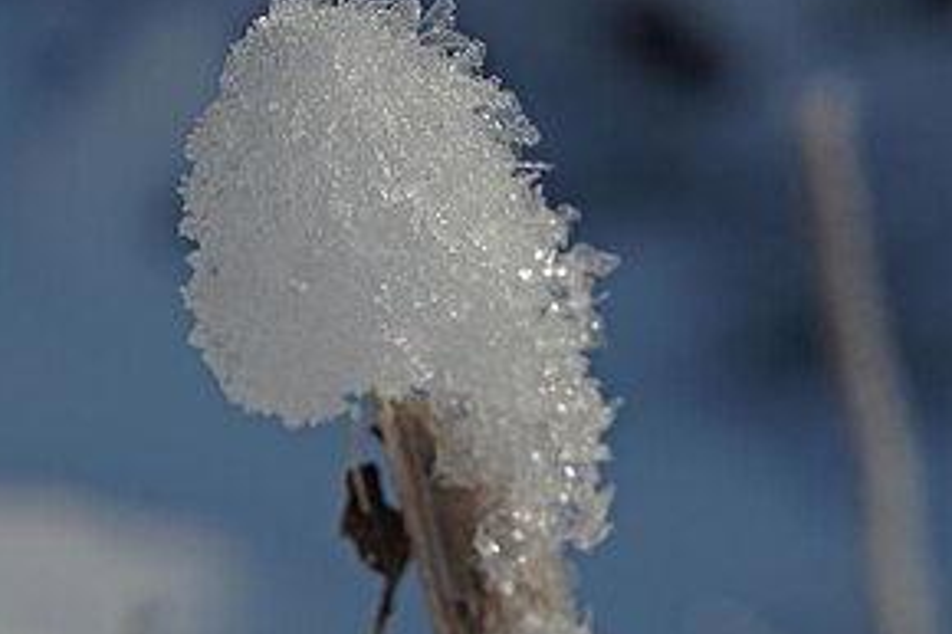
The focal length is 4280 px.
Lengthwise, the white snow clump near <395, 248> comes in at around 2 centimetres.
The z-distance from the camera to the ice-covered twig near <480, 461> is 16 centimetres.
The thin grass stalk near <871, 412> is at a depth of 31 centimetres.
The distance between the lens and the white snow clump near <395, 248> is 16 centimetres.
